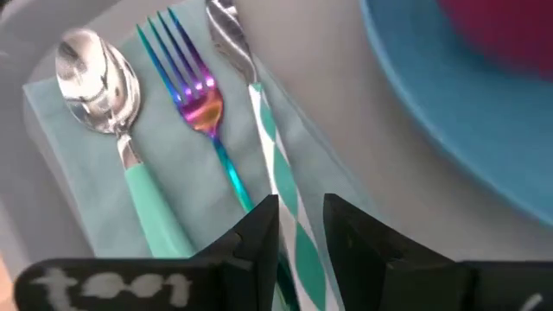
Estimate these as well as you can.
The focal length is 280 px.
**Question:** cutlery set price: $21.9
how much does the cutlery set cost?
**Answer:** the cutlery set costs $21.9.

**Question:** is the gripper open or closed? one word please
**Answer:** open

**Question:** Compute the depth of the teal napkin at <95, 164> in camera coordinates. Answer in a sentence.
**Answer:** In this image, the depth of the teal napkin at <95, 164> is roughly 5.7 inches.

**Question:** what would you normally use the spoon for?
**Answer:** it's normally used for scooping up and eating food like soup or cereal.

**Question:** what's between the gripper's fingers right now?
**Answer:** the green and white patterned handle

